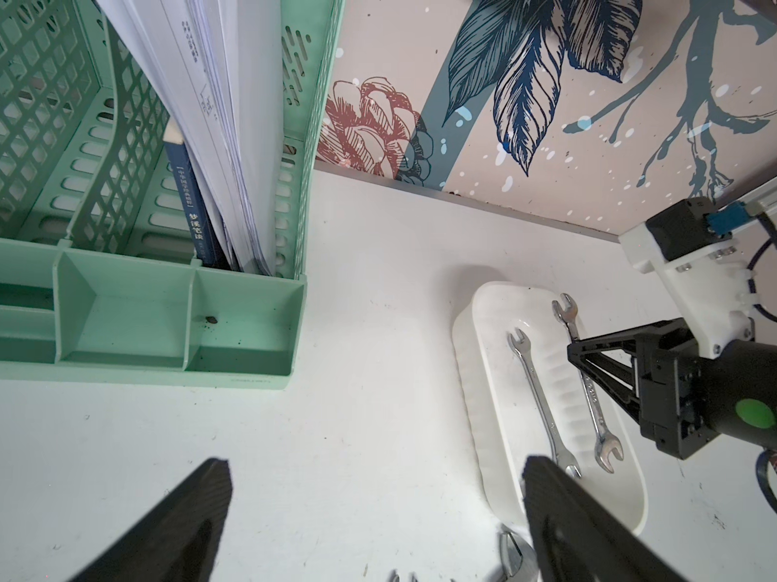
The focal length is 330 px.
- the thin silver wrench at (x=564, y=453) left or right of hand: right
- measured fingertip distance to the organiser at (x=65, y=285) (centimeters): 25.9
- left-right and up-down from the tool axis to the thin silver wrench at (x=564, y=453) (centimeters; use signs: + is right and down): 21.7, 25.0
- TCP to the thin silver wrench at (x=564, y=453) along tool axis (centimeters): 19.4
